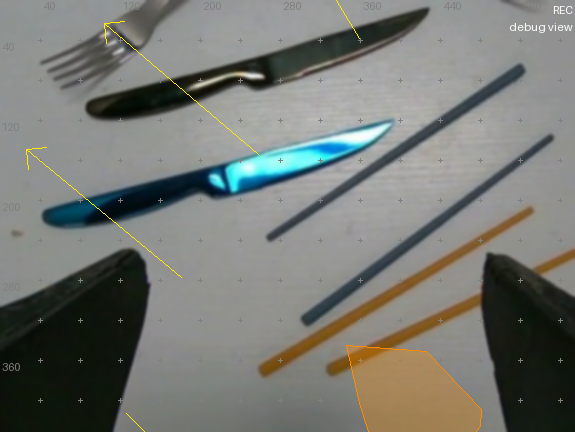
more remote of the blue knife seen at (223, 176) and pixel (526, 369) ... blue knife seen at (223, 176)
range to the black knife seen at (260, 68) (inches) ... 14.6
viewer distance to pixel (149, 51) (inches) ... 14.9
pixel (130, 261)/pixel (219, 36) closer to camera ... pixel (130, 261)
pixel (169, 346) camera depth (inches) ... 14.4
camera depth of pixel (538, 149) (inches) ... 14.1
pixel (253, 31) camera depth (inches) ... 14.7
